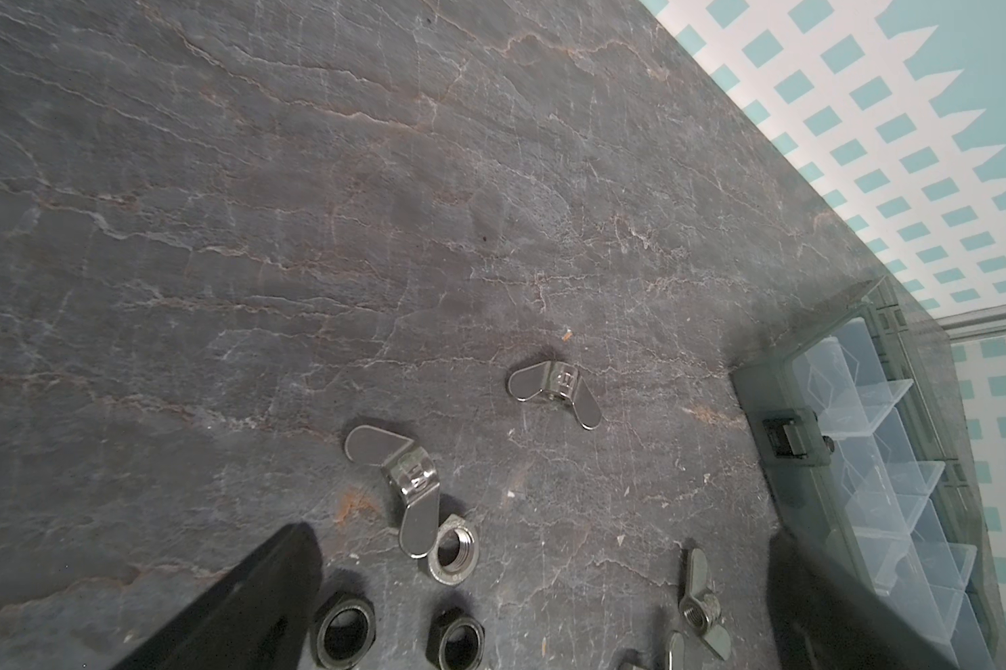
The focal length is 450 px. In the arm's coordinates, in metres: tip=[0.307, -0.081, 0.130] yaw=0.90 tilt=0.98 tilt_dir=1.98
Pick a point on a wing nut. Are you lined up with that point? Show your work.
Wing nut: pixel (406, 486)
Going straight down, the gripper lands at: (363, 518)
Error right in the image ~ 0.011 m
Error up in the image ~ 0.012 m
Image right, in the arm's axes = (cos(yaw), sin(yaw)) = (cos(0.90), sin(0.90)) = (0.622, 0.783)
Image up, in the arm's axes = (-sin(yaw), cos(yaw)) = (-0.783, 0.622)
Move = error right * image right + error up * image up = 0.011 * (0.622, 0.783) + 0.012 * (-0.783, 0.622) = (-0.003, 0.016) m
Goal = tip + move = (0.307, -0.081) + (-0.003, 0.016) = (0.304, -0.065) m
Distance to move = sqrt((-0.003)**2 + 0.016**2) = 0.016 m
Lined up (within 0.02 m)? 0.016 < 0.02, so yes
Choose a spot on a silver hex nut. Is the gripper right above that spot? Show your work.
Silver hex nut: pixel (451, 549)
Going straight down, the gripper lands at: (363, 518)
Error right in the image ~ 0.040 m
Error up in the image ~ -0.014 m
Image right, in the arm's axes = (cos(yaw), sin(yaw)) = (cos(0.90), sin(0.90)) = (0.622, 0.783)
Image up, in the arm's axes = (-sin(yaw), cos(yaw)) = (-0.783, 0.622)
Move = error right * image right + error up * image up = 0.040 * (0.622, 0.783) + (-0.014) * (-0.783, 0.622) = (0.036, 0.023) m
Goal = tip + move = (0.307, -0.081) + (0.036, 0.023) = (0.343, -0.058) m
Distance to move = sqrt(0.036**2 + 0.023**2) = 0.043 m
Lined up (within 0.02 m)? 0.043 >= 0.02, so no
